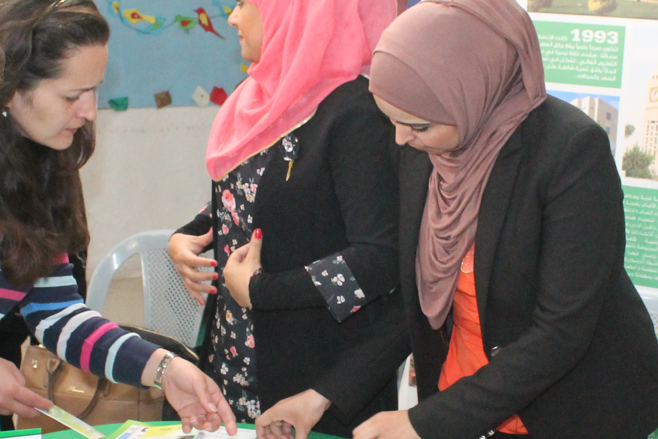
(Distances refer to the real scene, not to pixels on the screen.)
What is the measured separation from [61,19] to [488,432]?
1.01 metres

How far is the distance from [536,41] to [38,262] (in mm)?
957

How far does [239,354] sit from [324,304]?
11.2 inches

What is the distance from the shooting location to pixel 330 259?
2.14 meters

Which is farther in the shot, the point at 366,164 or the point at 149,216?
the point at 149,216

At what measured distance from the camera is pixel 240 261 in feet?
7.31

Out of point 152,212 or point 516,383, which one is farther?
point 152,212

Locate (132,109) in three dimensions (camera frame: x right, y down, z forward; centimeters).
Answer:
(-111, -62, 647)

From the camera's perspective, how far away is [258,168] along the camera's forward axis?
2262 mm

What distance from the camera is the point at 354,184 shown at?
2183 mm

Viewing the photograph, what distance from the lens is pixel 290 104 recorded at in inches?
88.4

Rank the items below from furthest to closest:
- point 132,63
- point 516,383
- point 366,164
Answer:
point 132,63, point 366,164, point 516,383

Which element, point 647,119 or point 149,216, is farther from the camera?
point 149,216

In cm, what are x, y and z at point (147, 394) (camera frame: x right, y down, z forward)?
(-36, 35, 228)

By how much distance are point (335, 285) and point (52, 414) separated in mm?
611

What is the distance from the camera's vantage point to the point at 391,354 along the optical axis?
7.09 ft

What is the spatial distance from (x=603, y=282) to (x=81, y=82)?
96 centimetres

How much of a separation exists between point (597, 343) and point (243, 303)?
0.70 m

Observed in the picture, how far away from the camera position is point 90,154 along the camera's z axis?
6.88 ft

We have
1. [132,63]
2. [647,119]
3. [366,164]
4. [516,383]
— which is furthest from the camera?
[132,63]

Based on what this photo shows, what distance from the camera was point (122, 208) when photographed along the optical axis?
657 centimetres

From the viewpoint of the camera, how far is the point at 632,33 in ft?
10.2

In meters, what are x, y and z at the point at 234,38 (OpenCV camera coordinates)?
(-0.55, -1.07, 6.70)
